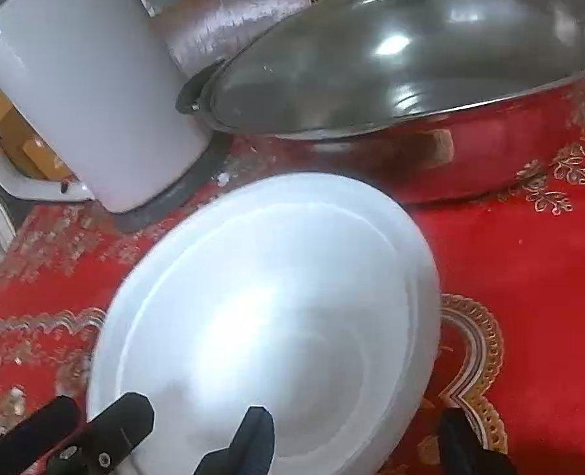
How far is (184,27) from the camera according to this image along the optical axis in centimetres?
78.8

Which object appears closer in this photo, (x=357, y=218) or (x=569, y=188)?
(x=357, y=218)

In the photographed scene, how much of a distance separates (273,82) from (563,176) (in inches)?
7.81

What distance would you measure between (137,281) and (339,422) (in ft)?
0.365

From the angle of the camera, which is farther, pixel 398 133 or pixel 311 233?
pixel 311 233

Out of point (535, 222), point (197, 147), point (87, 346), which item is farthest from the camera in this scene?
point (197, 147)

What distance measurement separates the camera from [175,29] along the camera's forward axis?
2.610 feet

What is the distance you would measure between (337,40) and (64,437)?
30.7cm

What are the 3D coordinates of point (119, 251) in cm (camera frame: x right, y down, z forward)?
(-15.3, 0.7, 33.5)

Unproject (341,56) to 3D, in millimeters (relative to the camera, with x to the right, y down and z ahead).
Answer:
(32, -139, 284)

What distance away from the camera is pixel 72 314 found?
0.311 m

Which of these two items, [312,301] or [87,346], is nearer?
[312,301]

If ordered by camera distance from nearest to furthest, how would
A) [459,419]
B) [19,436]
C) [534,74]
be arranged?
[459,419] → [19,436] → [534,74]

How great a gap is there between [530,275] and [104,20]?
12.35 inches

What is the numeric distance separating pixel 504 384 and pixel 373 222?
0.265ft

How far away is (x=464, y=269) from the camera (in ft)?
0.572

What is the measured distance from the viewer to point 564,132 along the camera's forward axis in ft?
0.510

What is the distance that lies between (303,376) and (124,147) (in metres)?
0.235

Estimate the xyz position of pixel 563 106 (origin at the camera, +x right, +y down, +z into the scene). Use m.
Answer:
(0.107, -0.060, 0.134)

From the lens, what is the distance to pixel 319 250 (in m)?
0.170

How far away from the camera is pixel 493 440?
0.392 feet

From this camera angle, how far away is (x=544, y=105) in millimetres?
129

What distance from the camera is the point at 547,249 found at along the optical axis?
0.161 metres
